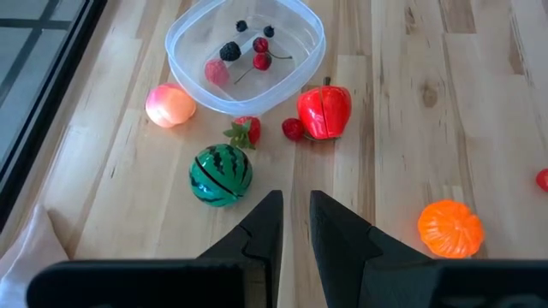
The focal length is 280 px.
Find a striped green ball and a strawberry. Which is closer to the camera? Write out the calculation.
Striped green ball: pixel (221, 170), depth ~ 25.1 cm
Strawberry: pixel (244, 133), depth ~ 30.2 cm
Depths: 25.1 < 30.2
Answer: striped green ball
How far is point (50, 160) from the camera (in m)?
0.34
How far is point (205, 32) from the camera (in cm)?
39.2
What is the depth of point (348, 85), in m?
0.34
